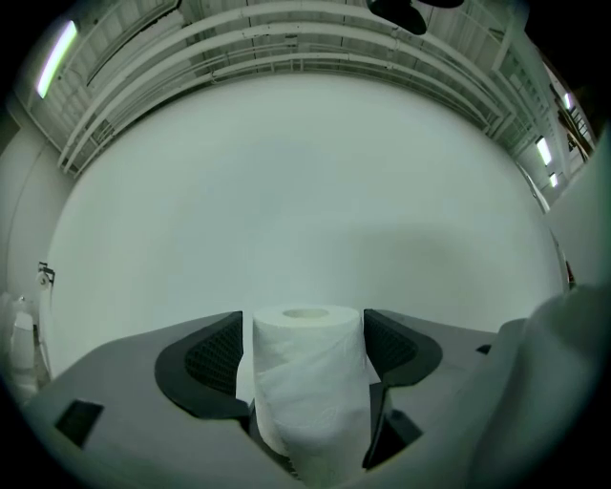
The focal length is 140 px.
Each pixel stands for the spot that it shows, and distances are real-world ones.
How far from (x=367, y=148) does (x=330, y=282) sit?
0.279 metres

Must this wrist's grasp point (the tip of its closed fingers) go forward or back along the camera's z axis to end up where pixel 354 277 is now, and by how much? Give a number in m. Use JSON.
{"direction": "forward", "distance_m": 0.061}

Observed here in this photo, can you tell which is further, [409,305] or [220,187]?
[220,187]

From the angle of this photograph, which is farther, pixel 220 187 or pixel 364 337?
pixel 220 187

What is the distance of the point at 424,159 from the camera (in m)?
0.258

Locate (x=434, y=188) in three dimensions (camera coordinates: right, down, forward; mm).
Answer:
(266, -113, 228)

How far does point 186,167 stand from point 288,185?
0.814ft

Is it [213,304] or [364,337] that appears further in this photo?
[213,304]

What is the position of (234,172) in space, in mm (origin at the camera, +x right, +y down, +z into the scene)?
(-128, -128, 229)

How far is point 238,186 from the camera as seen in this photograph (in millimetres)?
217

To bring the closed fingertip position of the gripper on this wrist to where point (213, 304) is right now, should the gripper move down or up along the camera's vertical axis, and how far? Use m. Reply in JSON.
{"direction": "down", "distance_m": 0.024}

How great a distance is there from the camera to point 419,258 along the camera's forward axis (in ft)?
0.587

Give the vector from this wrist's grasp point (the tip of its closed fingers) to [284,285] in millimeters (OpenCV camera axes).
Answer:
(-34, -3, 58)

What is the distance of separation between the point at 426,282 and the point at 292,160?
0.291 meters

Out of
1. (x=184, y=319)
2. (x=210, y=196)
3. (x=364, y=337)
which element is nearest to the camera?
(x=364, y=337)

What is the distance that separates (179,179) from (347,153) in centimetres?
35.1

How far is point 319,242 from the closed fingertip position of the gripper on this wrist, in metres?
0.094

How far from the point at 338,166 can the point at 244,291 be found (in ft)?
0.804

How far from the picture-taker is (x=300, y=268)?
6.87 inches

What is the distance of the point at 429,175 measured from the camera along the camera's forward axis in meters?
0.240

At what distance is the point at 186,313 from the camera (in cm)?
15.1

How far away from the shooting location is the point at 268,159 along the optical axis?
239 mm

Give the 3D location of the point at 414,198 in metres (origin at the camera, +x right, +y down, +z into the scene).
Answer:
(0.194, -0.081, 0.215)

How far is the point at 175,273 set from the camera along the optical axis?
0.551 ft

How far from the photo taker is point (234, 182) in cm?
22.0

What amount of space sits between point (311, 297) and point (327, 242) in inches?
2.86

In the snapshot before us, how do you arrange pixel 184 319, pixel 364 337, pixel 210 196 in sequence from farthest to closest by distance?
pixel 210 196, pixel 184 319, pixel 364 337
